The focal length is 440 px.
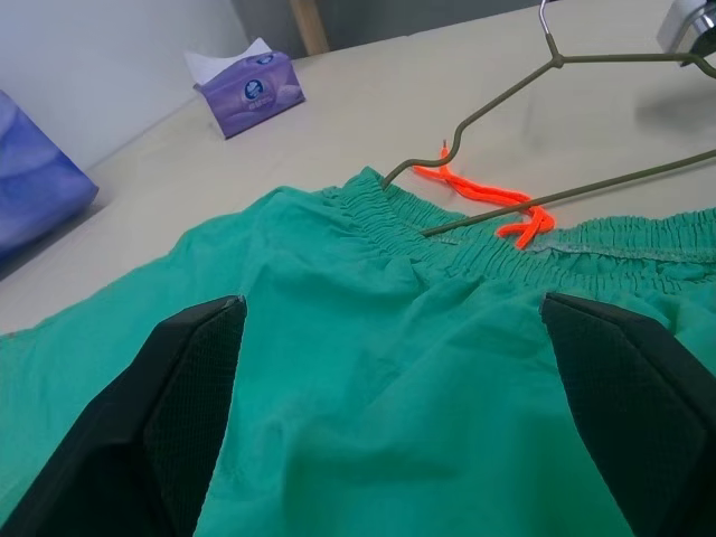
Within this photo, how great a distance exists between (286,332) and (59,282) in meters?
0.29

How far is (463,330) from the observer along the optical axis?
0.491 feet

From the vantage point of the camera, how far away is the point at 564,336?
3.75 inches

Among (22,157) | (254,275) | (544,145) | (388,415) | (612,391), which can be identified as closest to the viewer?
(612,391)

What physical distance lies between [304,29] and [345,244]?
0.68 meters

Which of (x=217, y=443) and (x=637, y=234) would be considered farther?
(x=637, y=234)

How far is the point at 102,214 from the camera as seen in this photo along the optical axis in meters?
0.49

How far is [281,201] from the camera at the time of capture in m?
0.27

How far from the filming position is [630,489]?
7.2 centimetres

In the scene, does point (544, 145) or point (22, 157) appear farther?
point (22, 157)

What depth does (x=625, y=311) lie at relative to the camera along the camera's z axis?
0.270 feet

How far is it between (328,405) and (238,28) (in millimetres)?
936

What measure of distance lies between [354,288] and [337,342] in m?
0.03

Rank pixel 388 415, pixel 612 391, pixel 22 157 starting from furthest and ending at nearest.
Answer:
pixel 22 157 > pixel 388 415 > pixel 612 391

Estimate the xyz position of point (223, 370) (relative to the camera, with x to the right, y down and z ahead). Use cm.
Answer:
(-2.7, 2.0, 8.7)

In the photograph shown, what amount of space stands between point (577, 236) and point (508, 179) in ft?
0.27

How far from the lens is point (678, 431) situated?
6.1 centimetres

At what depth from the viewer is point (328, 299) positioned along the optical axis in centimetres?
21.2

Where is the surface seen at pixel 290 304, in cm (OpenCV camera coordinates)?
(-3.3, 1.8, 21.5)

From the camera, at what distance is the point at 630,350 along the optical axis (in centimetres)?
7.2

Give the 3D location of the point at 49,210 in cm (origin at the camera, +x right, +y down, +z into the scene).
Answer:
(-32.2, -6.1, 45.4)

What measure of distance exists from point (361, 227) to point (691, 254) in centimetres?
15.9
